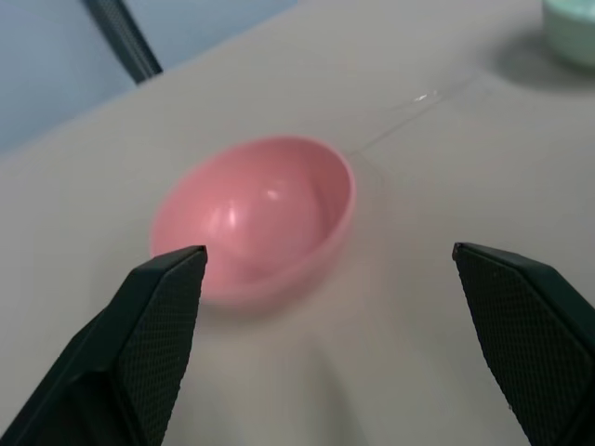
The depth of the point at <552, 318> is 6.4 cm.
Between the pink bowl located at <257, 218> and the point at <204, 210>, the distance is 4.0 cm.
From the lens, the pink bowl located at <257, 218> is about 28.0 cm away.
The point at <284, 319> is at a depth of 22.9 cm.
